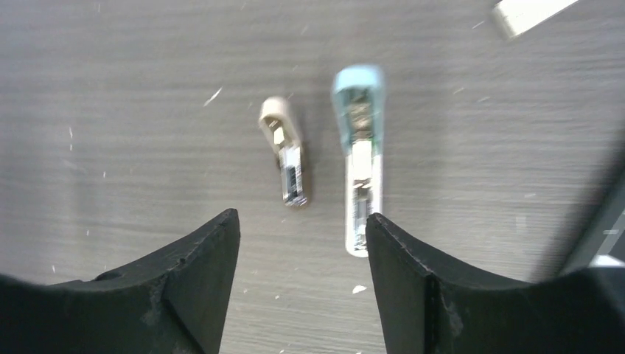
What's the z-distance of pixel (51, 55) from the camera? No need to be exact.
368 mm
Please compare pixel (205, 102) and pixel (481, 37) and say which is nearer to the camera.
Pixel (481, 37)
Depth reading at pixel (72, 76)? No need to be exact.
363 mm
Work out how far pixel (561, 170) is from the camera's viewpoint. No need to be exact.
263 mm
Camera-wise, pixel (158, 143) or pixel (383, 173), which is closer?
Pixel (383, 173)
Judging from the image, how far is pixel (383, 173) from pixel (481, 37)? No need to be exact.
144 mm
In three-dimensional space, how far apart are pixel (51, 55) and pixel (561, 170)? No need to be exact.
541 mm
Between pixel (72, 76) and pixel (205, 102), how far is it? No need to be exact.
174 mm
